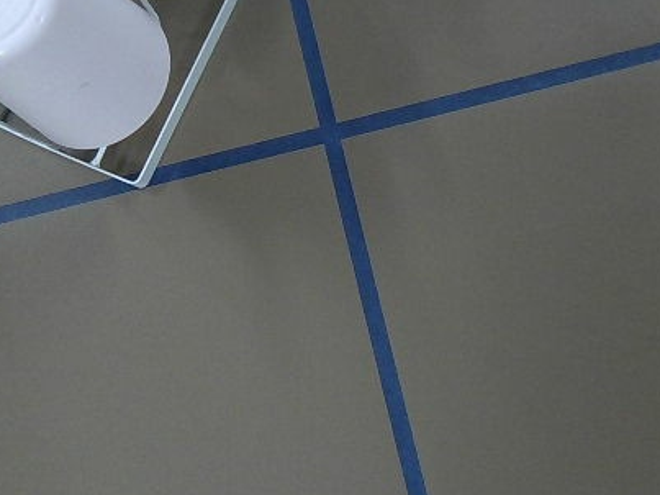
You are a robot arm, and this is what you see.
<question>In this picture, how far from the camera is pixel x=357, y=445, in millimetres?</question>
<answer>415 millimetres.</answer>
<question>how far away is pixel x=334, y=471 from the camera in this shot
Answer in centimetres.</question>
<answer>41.5 centimetres.</answer>
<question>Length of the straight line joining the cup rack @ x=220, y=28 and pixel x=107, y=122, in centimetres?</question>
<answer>13.1 centimetres.</answer>
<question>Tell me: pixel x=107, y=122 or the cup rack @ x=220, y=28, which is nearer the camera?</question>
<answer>Pixel x=107, y=122.</answer>
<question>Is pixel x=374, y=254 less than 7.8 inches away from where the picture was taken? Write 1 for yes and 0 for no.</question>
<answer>0</answer>
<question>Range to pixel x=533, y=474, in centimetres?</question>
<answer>40.6 centimetres.</answer>
